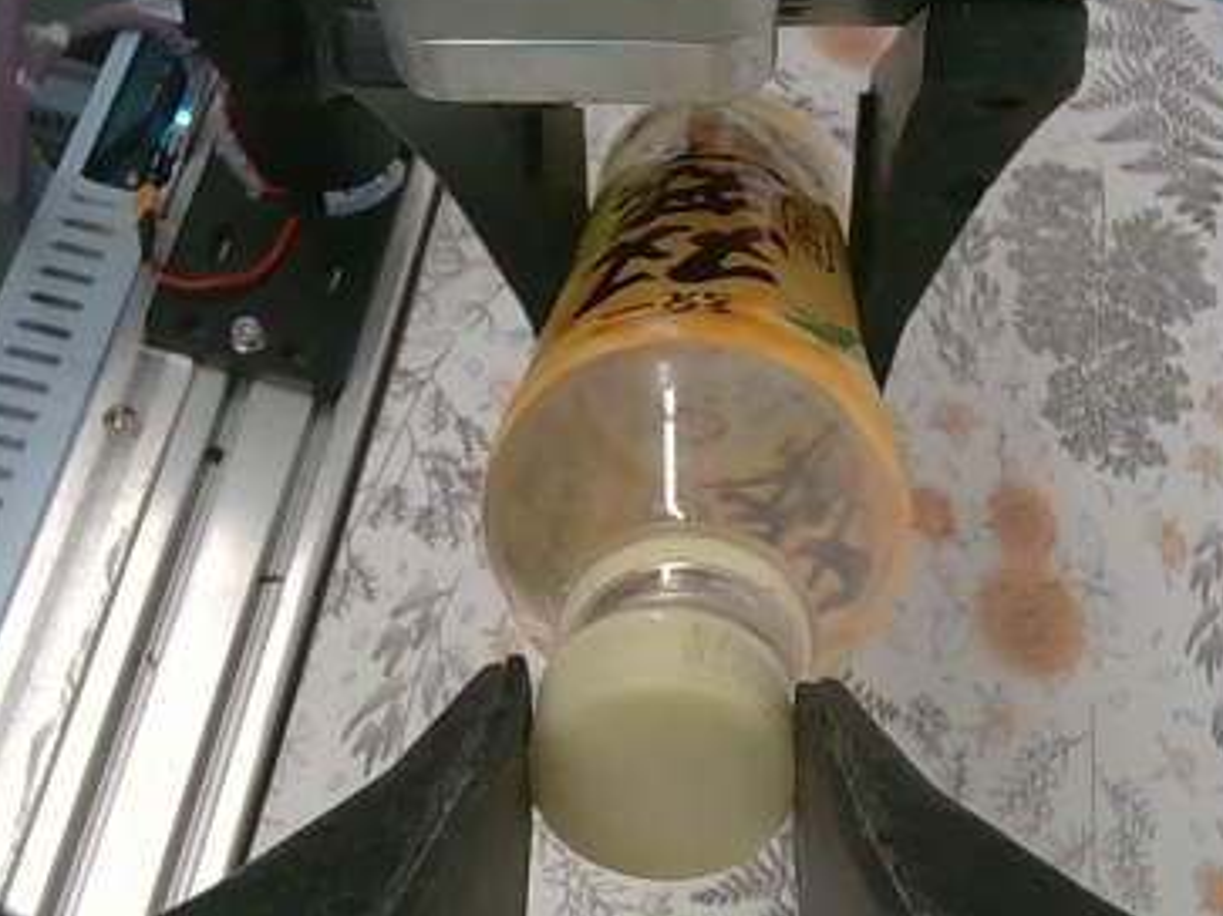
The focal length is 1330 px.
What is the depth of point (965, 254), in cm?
56.8
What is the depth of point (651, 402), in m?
0.171
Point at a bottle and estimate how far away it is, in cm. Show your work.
Location: (695, 500)
Edges: (487, 527), (898, 452)
Size in the image = sqrt((898 - 487)^2 + (527 - 452)^2) = 418 px
Real size ≈ 5.7 cm
Distance from the camera = focal length * real size / size in the image = 1330 * 5.7 / 418 = 18.1 cm
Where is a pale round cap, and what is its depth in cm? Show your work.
Location: (665, 712)
Edges: (662, 607), (662, 877)
Size in the image = 877 - 607 = 270 px
Real size ≈ 3.0 cm
Distance from the camera = focal length * real size / size in the image = 1330 * 3.0 / 270 = 14.8 cm
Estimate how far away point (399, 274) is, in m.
0.497
